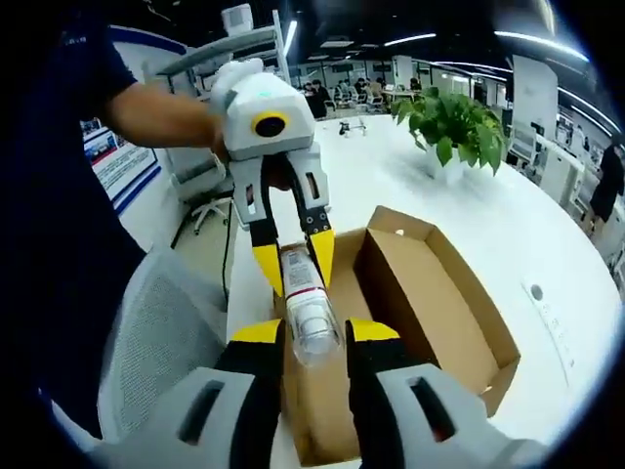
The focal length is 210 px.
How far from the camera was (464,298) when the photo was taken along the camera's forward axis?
0.841 ft

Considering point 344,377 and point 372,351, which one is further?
point 344,377

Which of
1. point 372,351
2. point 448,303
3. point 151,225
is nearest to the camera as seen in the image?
point 372,351

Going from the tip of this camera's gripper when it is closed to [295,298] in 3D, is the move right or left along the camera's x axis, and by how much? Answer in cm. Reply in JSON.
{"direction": "left", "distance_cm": 2.2}

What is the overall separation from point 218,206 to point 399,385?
8.013ft

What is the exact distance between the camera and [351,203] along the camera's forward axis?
1.726 ft

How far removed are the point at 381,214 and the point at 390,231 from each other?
1.61 inches

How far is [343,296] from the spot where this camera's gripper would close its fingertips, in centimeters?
20.8

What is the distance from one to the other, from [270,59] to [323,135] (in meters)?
2.950

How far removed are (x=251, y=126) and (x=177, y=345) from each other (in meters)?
0.317

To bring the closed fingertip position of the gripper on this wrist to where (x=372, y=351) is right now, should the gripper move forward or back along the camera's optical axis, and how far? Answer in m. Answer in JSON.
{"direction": "back", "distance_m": 0.057}

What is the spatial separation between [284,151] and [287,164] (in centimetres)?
1.3

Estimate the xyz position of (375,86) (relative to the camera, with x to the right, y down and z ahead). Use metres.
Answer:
(1.791, -4.171, 4.669)

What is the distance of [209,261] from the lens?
156.2 centimetres

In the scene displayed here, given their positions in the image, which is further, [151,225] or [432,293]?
[151,225]

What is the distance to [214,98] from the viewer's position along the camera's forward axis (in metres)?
0.122

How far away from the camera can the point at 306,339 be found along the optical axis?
9.4cm

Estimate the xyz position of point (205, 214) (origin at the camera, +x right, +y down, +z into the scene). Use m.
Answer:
(-1.176, -0.180, 2.022)

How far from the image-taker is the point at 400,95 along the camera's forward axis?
4372 mm

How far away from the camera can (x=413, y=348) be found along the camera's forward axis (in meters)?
0.193

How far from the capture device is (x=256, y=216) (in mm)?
169

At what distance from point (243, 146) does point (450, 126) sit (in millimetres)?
519

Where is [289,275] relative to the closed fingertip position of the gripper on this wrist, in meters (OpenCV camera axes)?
(-0.029, -0.023, 0.021)

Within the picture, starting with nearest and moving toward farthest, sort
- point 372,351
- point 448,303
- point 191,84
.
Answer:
point 372,351 < point 448,303 < point 191,84

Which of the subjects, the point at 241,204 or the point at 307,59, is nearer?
the point at 241,204

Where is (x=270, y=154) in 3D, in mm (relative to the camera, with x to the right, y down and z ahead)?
(-39, -70, 178)

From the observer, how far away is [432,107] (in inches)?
15.06
